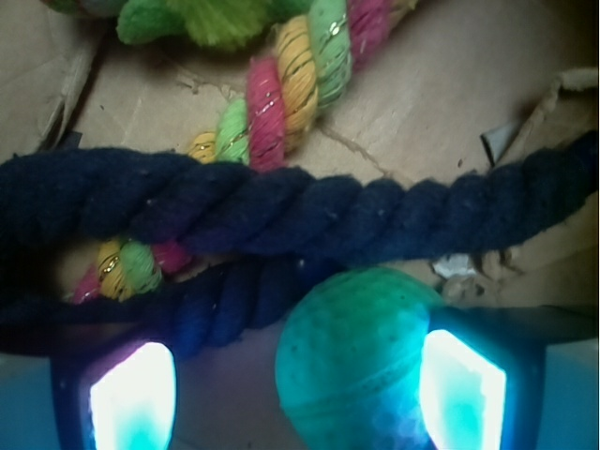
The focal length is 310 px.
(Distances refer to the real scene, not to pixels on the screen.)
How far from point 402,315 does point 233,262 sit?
39mm

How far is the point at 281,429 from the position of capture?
3.12 inches

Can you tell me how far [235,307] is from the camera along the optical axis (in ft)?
0.227

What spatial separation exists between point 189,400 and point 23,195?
0.200 ft

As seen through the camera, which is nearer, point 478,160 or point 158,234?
point 158,234

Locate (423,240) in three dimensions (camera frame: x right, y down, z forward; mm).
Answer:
(29, 2, 65)

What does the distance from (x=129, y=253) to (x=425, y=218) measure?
6.3 cm

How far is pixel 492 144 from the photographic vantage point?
0.079 metres

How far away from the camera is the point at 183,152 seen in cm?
7.5

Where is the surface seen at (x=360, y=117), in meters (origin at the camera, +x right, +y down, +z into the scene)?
(0.019, -0.028, 0.077)

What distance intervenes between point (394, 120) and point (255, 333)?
0.064m

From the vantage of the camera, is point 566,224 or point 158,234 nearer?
point 158,234

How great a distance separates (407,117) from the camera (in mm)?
78

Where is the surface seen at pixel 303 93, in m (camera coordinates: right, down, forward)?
(0.004, -0.029, 0.066)

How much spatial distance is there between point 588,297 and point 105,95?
145 millimetres

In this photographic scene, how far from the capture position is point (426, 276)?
0.079 m

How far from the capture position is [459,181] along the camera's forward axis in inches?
2.71

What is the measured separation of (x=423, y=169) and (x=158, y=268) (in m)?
0.069

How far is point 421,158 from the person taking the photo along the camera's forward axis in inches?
3.08

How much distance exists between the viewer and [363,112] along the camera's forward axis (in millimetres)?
77
